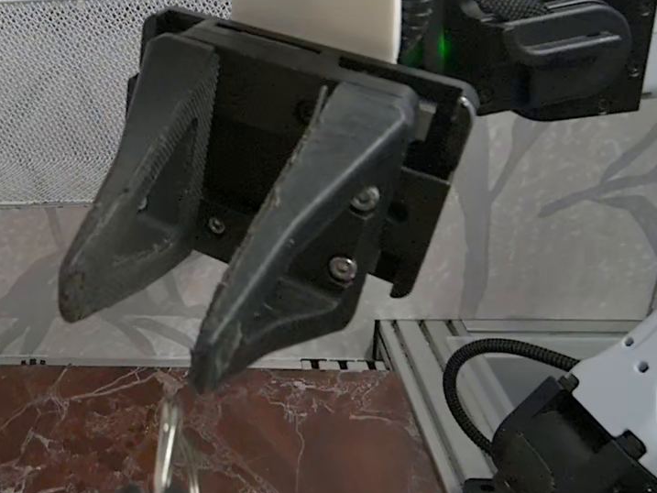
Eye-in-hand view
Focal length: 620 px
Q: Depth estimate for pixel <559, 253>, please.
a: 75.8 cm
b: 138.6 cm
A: a
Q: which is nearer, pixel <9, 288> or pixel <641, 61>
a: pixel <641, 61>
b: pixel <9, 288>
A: a
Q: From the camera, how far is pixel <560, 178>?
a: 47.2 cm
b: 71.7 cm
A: b
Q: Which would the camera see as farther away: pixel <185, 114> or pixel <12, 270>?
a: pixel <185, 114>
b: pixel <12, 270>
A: b
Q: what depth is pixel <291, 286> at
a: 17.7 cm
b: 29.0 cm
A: a
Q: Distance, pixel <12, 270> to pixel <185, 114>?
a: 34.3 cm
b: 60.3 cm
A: b
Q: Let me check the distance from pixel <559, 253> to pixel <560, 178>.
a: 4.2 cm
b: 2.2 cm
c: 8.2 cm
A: c
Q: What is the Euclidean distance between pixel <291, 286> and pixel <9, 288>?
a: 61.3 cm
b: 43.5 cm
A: a
